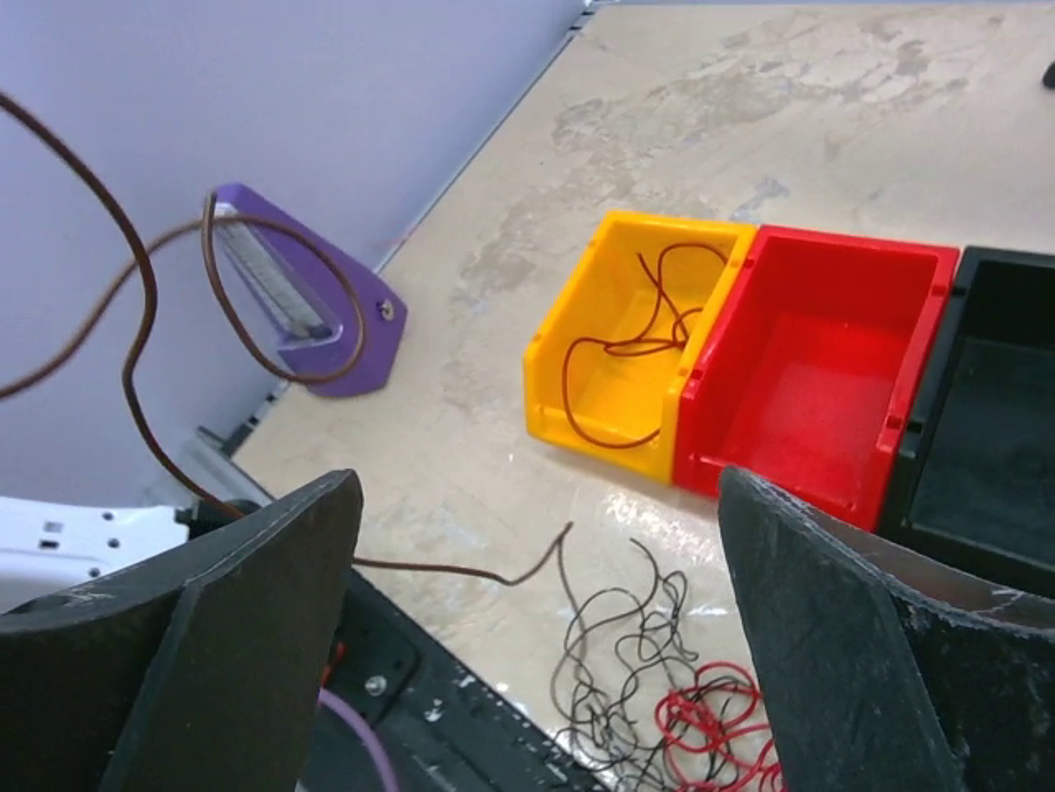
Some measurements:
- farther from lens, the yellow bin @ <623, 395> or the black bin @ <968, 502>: the yellow bin
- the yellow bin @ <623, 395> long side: 0.180m
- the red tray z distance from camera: 0.451m
